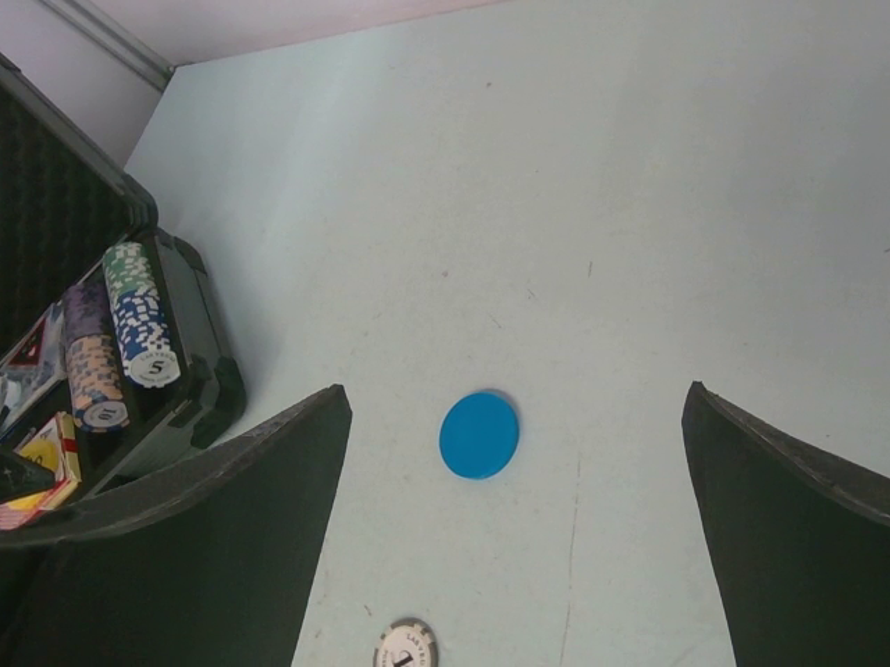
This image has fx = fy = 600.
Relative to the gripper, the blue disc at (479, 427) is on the left.
